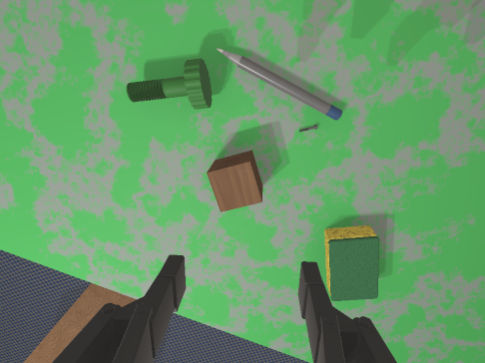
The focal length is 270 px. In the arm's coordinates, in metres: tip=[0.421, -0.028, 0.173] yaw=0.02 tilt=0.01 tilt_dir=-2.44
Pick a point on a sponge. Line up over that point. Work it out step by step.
Sponge: pixel (351, 262)
Going straight down, the gripper lands at: (253, 189)
Error right in the image: about 0.120 m
Error up in the image: about -0.095 m
Image right, in the arm's axes = (cos(yaw), sin(yaw)) = (cos(0.02), sin(0.02)) = (1.000, 0.020)
Image up, in the arm's axes = (-sin(yaw), cos(yaw)) = (-0.020, 1.000)
Move = error right * image right + error up * image up = 0.120 * (1.000, 0.020) + (-0.095) * (-0.020, 1.000) = (0.122, -0.093) m
Goal = tip + move = (0.421, -0.028) + (0.122, -0.093) = (0.543, -0.121) m
Length of the move = sqrt(0.122^2 + (-0.093)^2) = 0.153 m
Lined up before the move (within 0.02 m)? 0.153 >= 0.02, so no
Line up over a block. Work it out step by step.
Block: pixel (236, 181)
Going straight down, the gripper lands at: (253, 189)
Error right in the image: about -0.019 m
Error up in the image: about 0.007 m
Image right, in the arm's axes = (cos(yaw), sin(yaw)) = (cos(0.02), sin(0.02)) = (1.000, 0.020)
Image up, in the arm's axes = (-sin(yaw), cos(yaw)) = (-0.020, 1.000)
Move = error right * image right + error up * image up = -0.019 * (1.000, 0.020) + 0.007 * (-0.020, 1.000) = (-0.019, 0.007) m
Goal = tip + move = (0.421, -0.028) + (-0.019, 0.007) = (0.402, -0.021) m
Length of the move = sqrt((-0.019)^2 + 0.007^2) = 0.02025 m
Lined up before the move (within 0.02 m)? 0.02025 >= 0.02, so no
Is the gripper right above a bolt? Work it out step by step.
Bolt: pixel (177, 87)
Going straight down, the gripper lands at: (253, 189)
Error right in the image: about -0.079 m
Error up in the image: about 0.100 m
Image right, in the arm's axes = (cos(yaw), sin(yaw)) = (cos(0.02), sin(0.02)) = (1.000, 0.020)
Image up, in the arm's axes = (-sin(yaw), cos(yaw)) = (-0.020, 1.000)
Move = error right * image right + error up * image up = -0.079 * (1.000, 0.020) + 0.100 * (-0.020, 1.000) = (-0.081, 0.098) m
Goal = tip + move = (0.421, -0.028) + (-0.081, 0.098) = (0.340, 0.070) m
Length of the move = sqrt((-0.081)^2 + 0.098^2) = 0.127 m
Lined up (within 0.02 m)? 0.127 >= 0.02, so no
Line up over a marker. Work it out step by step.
Marker: pixel (283, 85)
Going straight down, the gripper lands at: (253, 189)
Error right in the image: about 0.027 m
Error up in the image: about 0.104 m
Image right, in the arm's axes = (cos(yaw), sin(yaw)) = (cos(0.02), sin(0.02)) = (1.000, 0.020)
Image up, in the arm's axes = (-sin(yaw), cos(yaw)) = (-0.020, 1.000)
Move = error right * image right + error up * image up = 0.027 * (1.000, 0.020) + 0.104 * (-0.020, 1.000) = (0.025, 0.105) m
Goal = tip + move = (0.421, -0.028) + (0.025, 0.105) = (0.446, 0.077) m
Length of the move = sqrt(0.025^2 + 0.105^2) = 0.108 m
Lined up before the move (within 0.02 m)? 0.108 >= 0.02, so no
